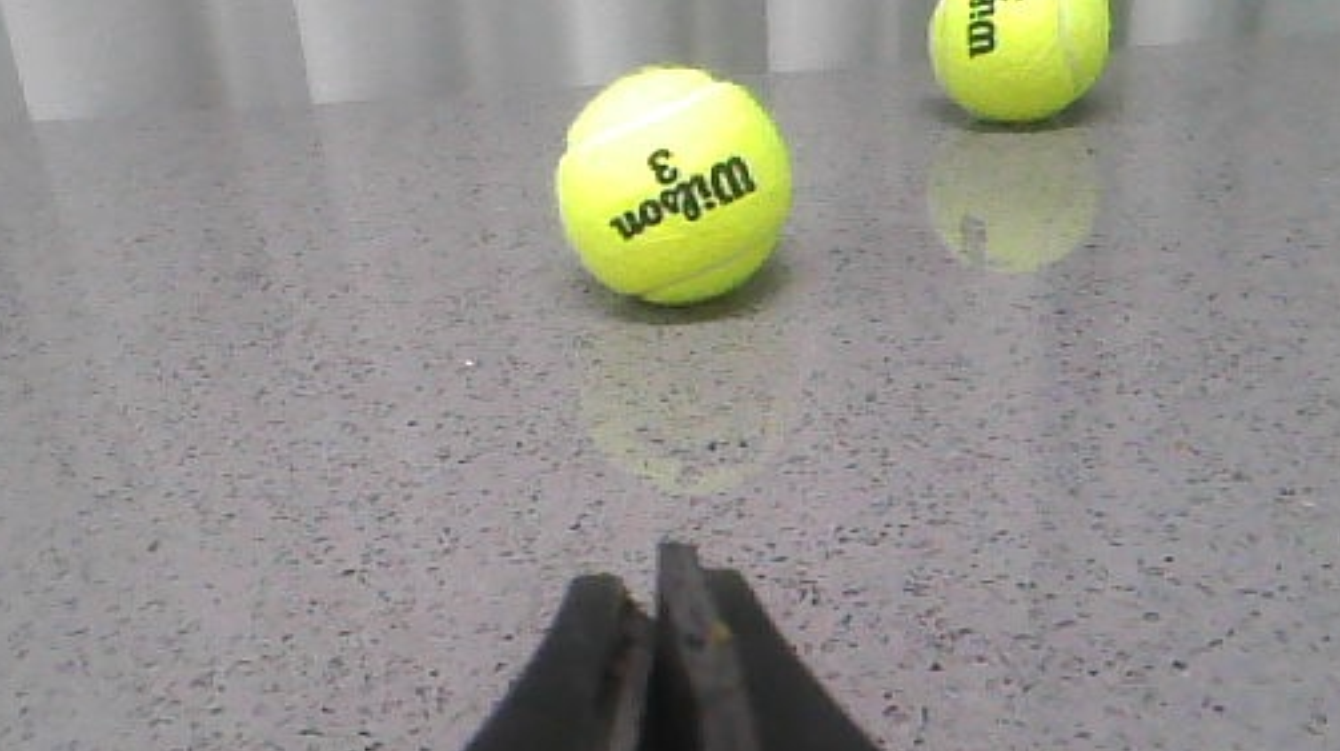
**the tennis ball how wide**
Maybe 2.6 inches.

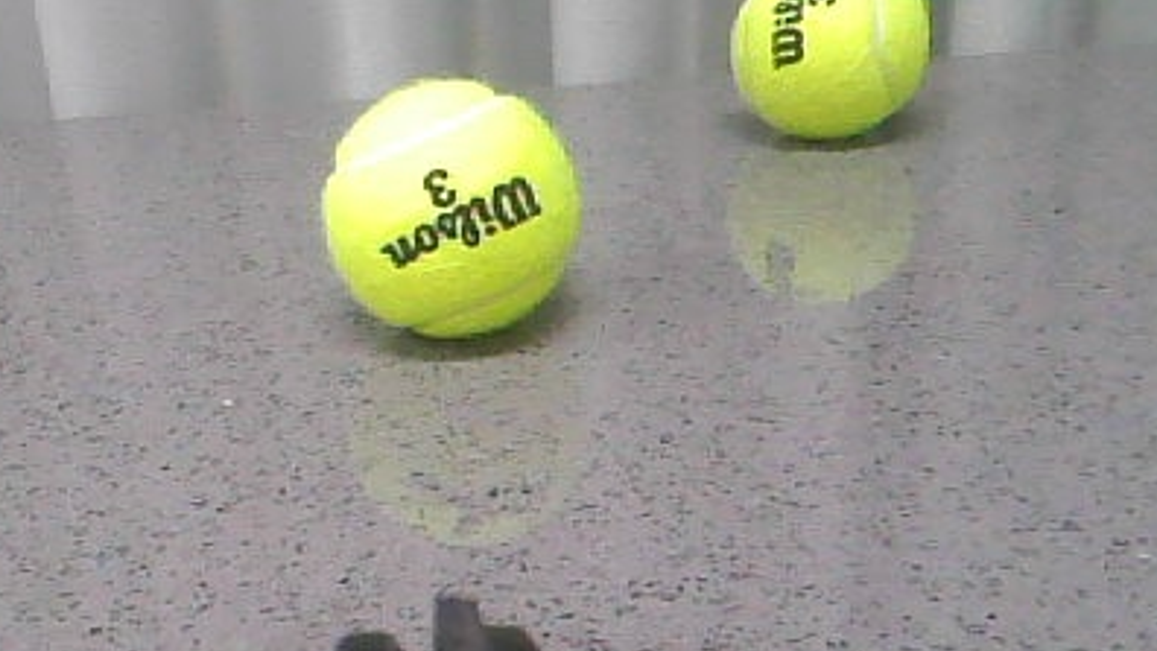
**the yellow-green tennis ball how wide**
Maybe 2.6 inches.

